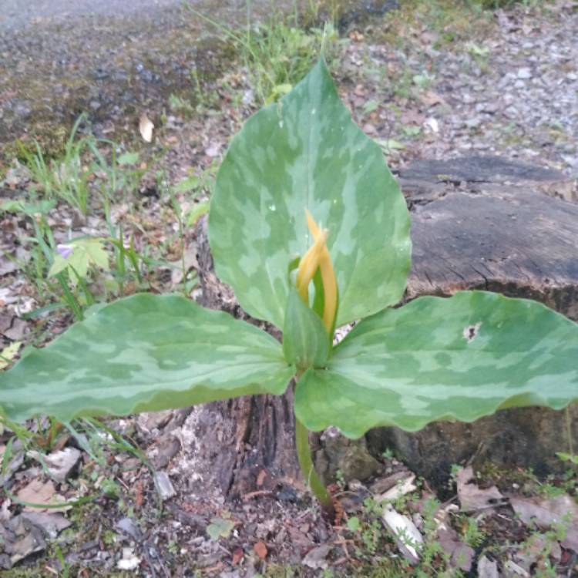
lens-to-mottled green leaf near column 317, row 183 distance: 0.426 meters.
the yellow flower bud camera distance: 0.380 meters.
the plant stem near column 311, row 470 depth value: 0.450 meters.
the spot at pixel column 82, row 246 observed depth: 0.565 meters.
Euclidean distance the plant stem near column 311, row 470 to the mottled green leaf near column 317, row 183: 0.141 meters.
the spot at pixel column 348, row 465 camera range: 0.500 meters.
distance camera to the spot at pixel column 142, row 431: 0.548 meters.
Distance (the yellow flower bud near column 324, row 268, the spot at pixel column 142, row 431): 0.219 meters.
